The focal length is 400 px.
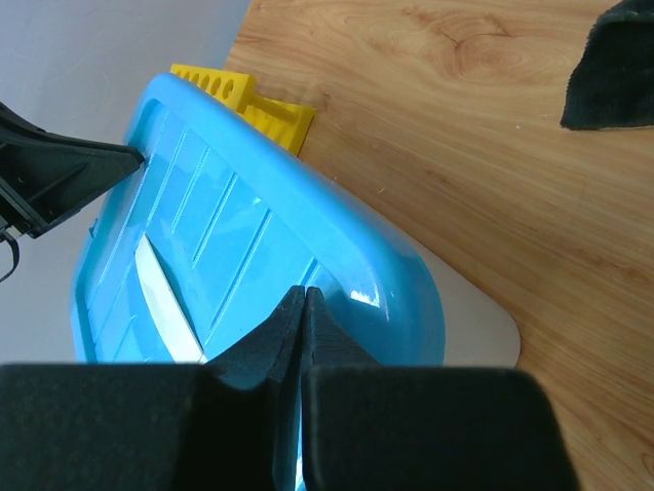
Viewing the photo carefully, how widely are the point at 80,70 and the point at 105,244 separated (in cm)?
37.7

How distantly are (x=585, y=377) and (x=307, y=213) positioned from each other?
8.12 inches

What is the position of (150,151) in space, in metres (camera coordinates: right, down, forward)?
(-0.135, -0.072, 0.302)

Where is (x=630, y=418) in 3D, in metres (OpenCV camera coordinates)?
(0.170, 0.097, 0.223)

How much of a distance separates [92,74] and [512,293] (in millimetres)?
632

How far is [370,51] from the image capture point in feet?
1.369

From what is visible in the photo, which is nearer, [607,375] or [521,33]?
[607,375]

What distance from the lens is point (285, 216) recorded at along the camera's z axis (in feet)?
0.545

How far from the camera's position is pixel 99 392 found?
0.032 meters

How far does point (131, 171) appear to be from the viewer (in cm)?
30.4

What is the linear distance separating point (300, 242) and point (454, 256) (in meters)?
0.185

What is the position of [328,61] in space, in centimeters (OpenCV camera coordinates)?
(0.1, -21.5, 46.4)

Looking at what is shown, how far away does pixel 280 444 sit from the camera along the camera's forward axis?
0.063 metres

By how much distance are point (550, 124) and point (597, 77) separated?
0.124 feet

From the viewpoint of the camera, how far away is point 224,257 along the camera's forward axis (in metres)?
0.205

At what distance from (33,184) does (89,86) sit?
1.257ft

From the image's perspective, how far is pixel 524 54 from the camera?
0.990 feet

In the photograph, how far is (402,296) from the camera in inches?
4.94

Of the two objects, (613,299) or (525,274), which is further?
(525,274)

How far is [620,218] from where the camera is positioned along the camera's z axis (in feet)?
0.795

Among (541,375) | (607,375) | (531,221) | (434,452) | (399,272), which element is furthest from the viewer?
(531,221)

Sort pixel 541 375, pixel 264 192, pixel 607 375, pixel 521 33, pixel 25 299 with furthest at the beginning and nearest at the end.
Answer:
pixel 25 299, pixel 521 33, pixel 541 375, pixel 607 375, pixel 264 192

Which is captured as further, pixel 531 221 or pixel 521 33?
pixel 521 33
